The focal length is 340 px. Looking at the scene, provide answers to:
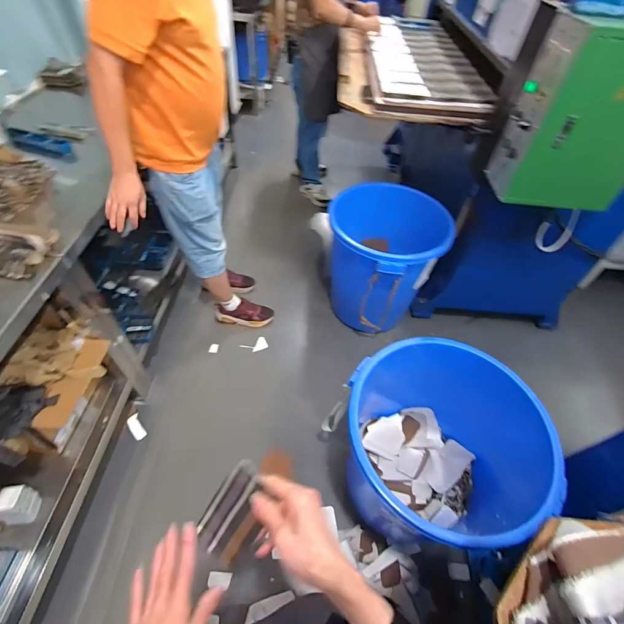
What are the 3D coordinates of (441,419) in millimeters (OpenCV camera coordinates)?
(489, 407, 1303)

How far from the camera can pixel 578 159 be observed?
1.127m

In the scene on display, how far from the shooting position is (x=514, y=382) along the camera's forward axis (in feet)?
3.321

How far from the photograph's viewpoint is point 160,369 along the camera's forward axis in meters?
1.616

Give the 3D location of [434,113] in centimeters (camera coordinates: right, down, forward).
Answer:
(44.2, -71.6, 124.2)

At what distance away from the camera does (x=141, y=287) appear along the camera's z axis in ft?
5.593

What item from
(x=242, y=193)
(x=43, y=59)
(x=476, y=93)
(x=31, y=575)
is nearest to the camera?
(x=31, y=575)

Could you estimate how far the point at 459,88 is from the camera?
4.598 ft

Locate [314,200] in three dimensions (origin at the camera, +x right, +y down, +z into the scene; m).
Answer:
(0.019, -0.780, 2.412)

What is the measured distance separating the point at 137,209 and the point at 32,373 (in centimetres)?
57.6

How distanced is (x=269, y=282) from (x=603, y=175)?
1.472 meters

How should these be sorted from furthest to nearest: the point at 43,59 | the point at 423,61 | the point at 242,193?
the point at 242,193, the point at 43,59, the point at 423,61

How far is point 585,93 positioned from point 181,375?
1822 millimetres

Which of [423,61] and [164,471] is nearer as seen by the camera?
[164,471]

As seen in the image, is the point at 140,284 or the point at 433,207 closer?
the point at 433,207

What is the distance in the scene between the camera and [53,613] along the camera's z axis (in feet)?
3.414

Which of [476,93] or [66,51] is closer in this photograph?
[476,93]

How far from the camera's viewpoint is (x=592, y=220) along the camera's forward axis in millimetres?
1135

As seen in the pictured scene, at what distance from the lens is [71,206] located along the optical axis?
1.356 meters

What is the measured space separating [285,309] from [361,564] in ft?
3.659

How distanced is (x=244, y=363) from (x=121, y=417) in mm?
555

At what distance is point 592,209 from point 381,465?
111.9 centimetres

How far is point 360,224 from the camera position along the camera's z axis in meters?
1.686
